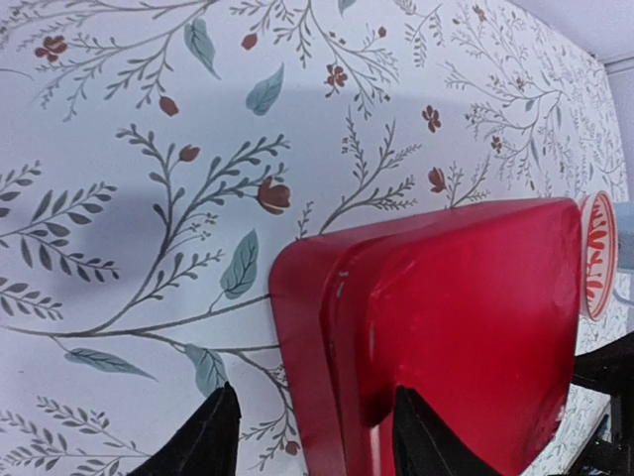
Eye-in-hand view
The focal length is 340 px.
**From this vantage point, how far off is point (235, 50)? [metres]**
0.141

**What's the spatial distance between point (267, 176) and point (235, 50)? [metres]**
0.064

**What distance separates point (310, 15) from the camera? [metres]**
0.159

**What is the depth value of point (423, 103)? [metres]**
0.194

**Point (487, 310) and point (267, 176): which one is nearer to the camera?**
point (487, 310)

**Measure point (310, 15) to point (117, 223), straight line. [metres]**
0.144

